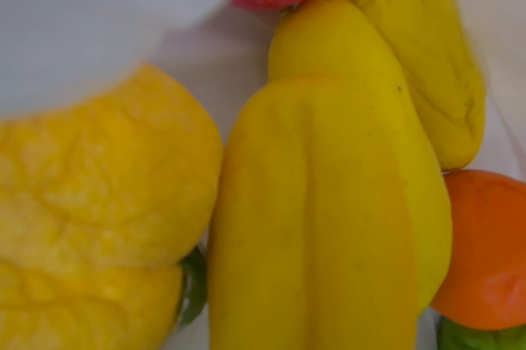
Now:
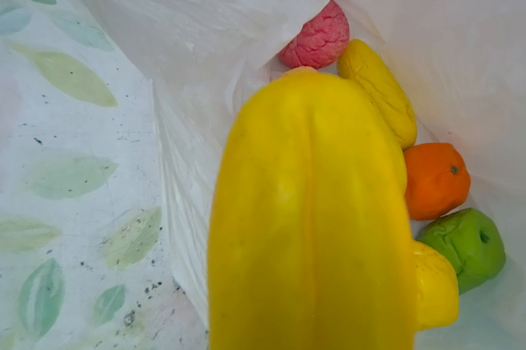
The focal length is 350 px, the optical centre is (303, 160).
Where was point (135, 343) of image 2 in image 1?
out of view
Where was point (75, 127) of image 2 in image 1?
out of view
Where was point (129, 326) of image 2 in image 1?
out of view
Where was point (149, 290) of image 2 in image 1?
out of view
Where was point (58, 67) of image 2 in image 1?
out of view
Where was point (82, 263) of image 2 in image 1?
out of view
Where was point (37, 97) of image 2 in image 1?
out of view
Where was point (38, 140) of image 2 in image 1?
out of view
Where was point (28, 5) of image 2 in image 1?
out of view
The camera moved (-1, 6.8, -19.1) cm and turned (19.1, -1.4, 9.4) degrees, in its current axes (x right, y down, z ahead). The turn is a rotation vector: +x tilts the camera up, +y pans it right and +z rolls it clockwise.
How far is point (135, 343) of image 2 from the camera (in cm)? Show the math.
Same point in image 1: out of view, so can't triangulate
Estimated depth ~ 20.3 cm
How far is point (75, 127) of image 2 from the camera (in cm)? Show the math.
Same point in image 1: out of view, so can't triangulate
Estimated depth ~ 22.7 cm
